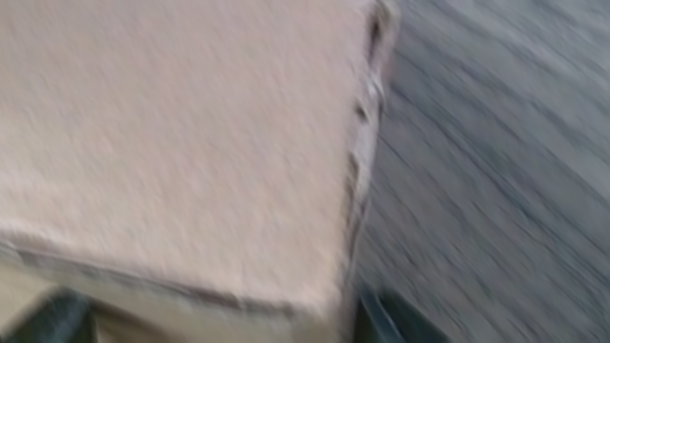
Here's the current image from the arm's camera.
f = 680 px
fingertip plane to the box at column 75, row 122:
0.007 metres
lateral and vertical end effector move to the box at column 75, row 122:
left: 0.019 metres and up: 0.030 metres
